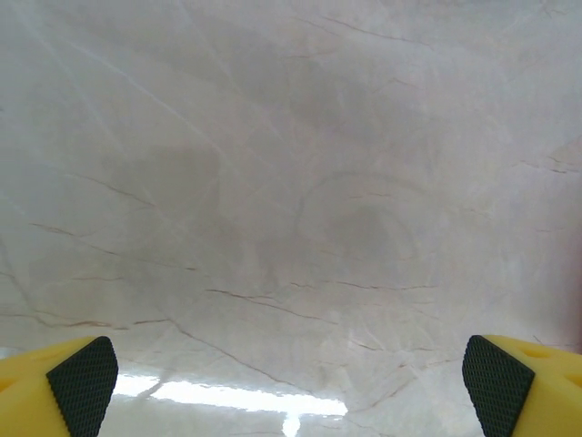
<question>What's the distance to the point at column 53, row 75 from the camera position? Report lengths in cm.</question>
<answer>roughly 9.7 cm</answer>
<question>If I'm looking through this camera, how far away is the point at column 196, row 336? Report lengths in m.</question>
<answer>roughly 0.116 m</answer>
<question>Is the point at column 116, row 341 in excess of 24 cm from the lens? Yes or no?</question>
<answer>no</answer>
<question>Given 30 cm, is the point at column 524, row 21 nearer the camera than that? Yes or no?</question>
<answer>yes</answer>
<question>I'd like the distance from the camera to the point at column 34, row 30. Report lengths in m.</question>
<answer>roughly 0.095 m</answer>
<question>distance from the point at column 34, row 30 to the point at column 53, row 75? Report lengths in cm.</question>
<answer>roughly 1.2 cm</answer>
